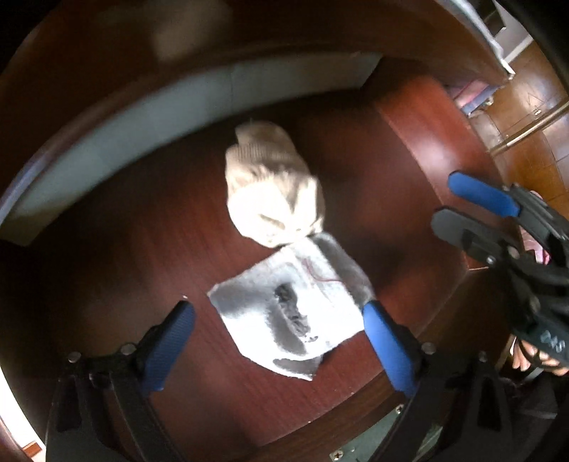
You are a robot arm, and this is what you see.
the open wooden drawer located at (420, 135) camera depth (inches): 6.3
distance to the spot at (338, 105) minus distance to the rolled beige garment located at (274, 185) (inches): 2.7
the rolled beige garment located at (274, 185)–the open wooden drawer located at (420, 135) distance (inches): 6.6
camera-to-spot at (117, 136) distance (inches): 4.2
the spot at (130, 161) depth value (inches): 5.3
the spot at (266, 359) range from camera (inches): 4.1
depth to the spot at (125, 154) (inches): 5.0
lens-to-spot at (298, 203) distance (inches): 4.5
